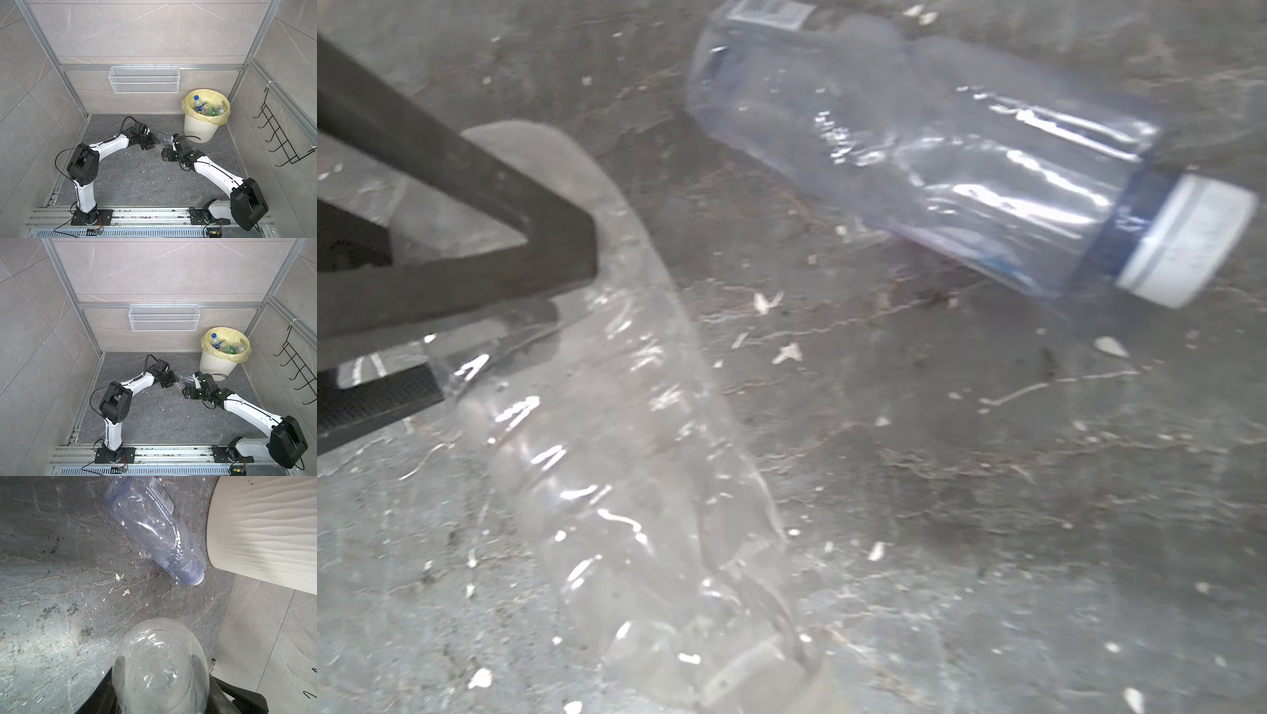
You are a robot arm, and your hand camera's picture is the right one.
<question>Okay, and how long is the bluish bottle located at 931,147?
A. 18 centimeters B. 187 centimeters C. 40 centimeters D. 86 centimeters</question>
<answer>A</answer>
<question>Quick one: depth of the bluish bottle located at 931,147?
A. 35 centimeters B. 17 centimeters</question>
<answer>B</answer>
